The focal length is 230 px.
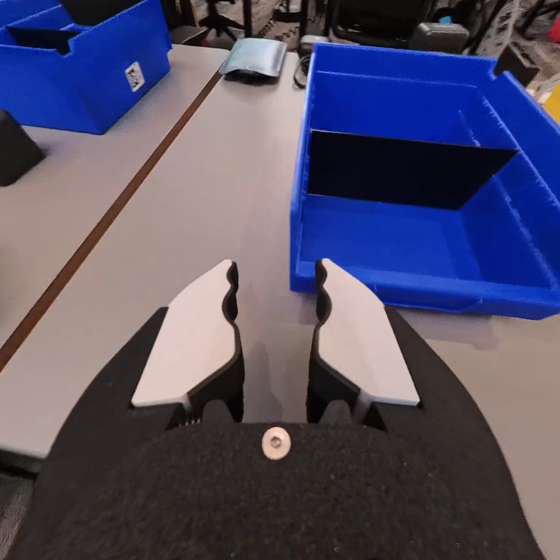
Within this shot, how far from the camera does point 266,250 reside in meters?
0.249

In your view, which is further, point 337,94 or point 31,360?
point 337,94

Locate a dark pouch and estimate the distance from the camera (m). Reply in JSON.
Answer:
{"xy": [254, 60], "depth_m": 0.455}

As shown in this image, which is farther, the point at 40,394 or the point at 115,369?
the point at 40,394

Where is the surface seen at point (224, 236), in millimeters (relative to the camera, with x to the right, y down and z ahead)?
(-61, -48, 257)

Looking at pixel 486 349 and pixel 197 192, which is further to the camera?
pixel 197 192

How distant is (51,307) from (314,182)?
289 mm

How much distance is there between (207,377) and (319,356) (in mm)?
33

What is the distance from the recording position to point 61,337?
19.7 cm

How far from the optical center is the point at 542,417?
0.580ft

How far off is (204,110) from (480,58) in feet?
1.235

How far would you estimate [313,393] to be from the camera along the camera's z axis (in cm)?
17.8

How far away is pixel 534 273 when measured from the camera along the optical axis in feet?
0.624

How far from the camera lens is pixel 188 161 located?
321 millimetres

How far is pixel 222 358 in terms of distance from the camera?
0.071m

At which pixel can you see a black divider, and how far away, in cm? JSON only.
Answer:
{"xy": [409, 169], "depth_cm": 24.5}

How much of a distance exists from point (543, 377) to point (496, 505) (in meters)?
0.231

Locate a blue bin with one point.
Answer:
(298, 242)

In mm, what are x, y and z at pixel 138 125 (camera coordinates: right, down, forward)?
(-228, -248, 377)

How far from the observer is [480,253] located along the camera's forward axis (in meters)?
0.243
